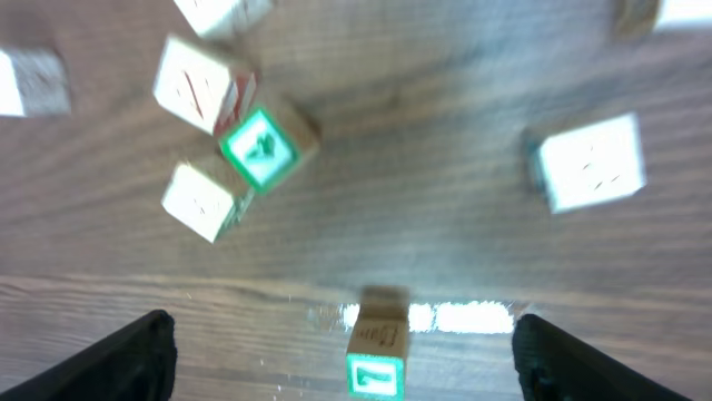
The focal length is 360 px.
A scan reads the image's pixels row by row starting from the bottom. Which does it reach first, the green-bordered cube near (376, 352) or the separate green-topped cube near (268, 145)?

the green-bordered cube

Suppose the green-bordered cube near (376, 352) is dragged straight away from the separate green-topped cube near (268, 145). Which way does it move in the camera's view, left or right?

right

